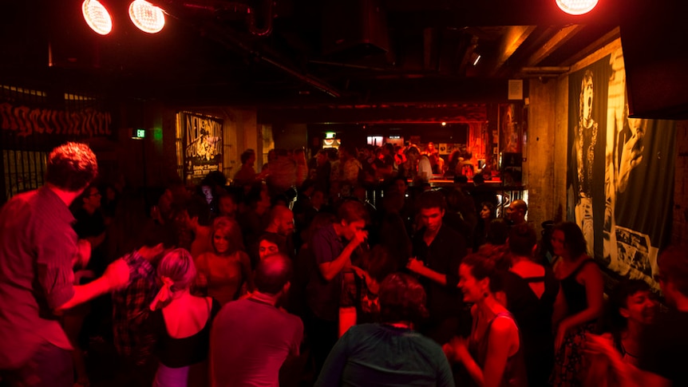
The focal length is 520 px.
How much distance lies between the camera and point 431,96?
10.5 meters

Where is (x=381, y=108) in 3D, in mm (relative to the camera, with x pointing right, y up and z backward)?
(1172, 2671, -16359)

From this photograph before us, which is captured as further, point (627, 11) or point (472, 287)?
point (627, 11)

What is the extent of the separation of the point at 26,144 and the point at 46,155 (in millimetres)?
491

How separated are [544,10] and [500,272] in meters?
2.69

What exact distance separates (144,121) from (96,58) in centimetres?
735

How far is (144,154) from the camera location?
37.6 feet

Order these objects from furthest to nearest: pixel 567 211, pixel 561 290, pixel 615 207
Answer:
pixel 567 211, pixel 615 207, pixel 561 290

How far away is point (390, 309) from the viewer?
2.22 meters

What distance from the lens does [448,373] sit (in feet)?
7.10

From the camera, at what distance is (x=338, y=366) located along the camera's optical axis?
2.21m

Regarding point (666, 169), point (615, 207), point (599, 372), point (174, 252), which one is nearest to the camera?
point (599, 372)

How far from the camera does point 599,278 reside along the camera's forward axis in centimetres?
351

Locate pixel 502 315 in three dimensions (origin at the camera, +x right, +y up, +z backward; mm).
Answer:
(774, -597, -2533)

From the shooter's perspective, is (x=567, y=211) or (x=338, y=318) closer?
(x=338, y=318)

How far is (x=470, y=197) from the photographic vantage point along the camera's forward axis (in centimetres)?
655

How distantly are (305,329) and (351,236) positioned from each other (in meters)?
1.25

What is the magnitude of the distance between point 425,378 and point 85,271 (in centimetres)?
322

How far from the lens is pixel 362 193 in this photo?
7.49 m

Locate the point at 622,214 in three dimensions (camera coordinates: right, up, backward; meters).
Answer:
(3.32, -0.25, -6.18)

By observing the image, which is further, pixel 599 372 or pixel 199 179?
pixel 199 179

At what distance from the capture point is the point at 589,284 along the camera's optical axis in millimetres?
3512

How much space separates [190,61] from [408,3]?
5.23 metres
